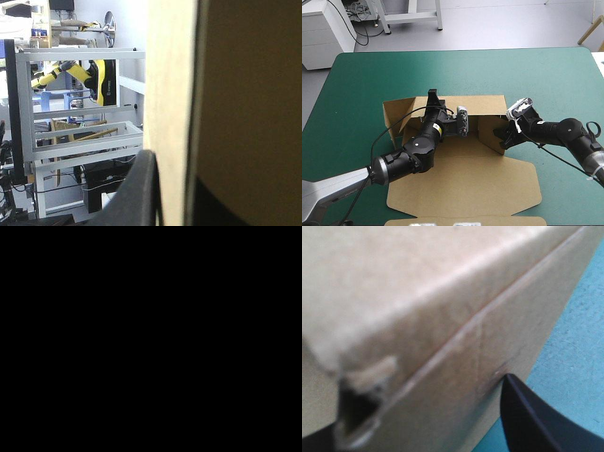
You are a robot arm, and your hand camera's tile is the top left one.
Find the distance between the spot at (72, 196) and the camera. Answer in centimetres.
about 249.7 cm
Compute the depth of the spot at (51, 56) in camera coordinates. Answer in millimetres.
about 1329 mm
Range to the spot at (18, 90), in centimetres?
about 124.0 cm
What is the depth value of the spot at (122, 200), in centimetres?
about 8.2 cm
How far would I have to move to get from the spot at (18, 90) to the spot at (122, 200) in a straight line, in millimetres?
about 1279 mm
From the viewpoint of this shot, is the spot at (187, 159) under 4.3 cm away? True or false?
false
